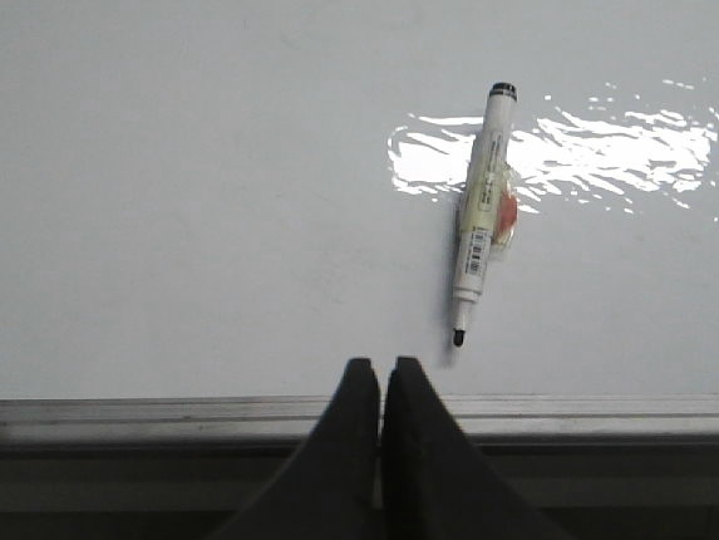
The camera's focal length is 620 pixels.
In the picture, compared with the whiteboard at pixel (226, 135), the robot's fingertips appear lower.
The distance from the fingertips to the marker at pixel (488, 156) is 21.6cm.
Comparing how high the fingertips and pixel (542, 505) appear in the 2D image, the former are higher.
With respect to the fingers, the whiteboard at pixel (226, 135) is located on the left.
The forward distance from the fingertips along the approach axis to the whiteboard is 23.9cm.
